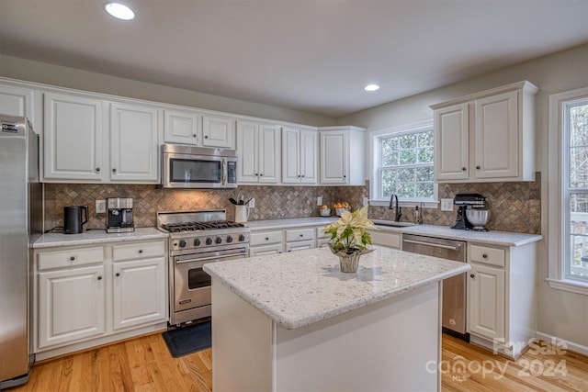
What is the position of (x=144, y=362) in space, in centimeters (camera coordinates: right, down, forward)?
(-116, 129, 233)

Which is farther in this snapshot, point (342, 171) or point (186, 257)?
point (342, 171)

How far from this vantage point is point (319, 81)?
3.18m

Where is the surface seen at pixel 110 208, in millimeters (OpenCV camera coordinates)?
(-1701, 119, 2785)

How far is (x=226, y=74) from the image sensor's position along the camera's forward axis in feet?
9.88

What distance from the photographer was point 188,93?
11.4 feet

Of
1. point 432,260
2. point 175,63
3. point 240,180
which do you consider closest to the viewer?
point 432,260

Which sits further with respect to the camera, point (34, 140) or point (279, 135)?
point (279, 135)

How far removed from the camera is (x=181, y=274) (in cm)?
284

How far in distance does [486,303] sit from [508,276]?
0.30 meters

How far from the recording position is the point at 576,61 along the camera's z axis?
2.44 meters

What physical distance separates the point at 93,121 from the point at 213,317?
2166 millimetres

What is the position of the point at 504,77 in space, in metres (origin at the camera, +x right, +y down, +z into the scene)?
(1.99, -1.12, 2.83)

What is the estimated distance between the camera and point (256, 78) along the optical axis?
312 cm

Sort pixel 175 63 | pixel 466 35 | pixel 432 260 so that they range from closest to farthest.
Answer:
pixel 432 260
pixel 466 35
pixel 175 63

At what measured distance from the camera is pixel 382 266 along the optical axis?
1.61 metres

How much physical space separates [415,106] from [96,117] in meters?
3.38

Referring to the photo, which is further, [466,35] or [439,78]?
[439,78]

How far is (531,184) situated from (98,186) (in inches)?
160

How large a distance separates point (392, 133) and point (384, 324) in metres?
3.03

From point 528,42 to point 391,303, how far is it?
239cm

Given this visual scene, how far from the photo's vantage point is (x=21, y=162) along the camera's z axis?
6.62ft

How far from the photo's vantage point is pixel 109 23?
6.84 feet
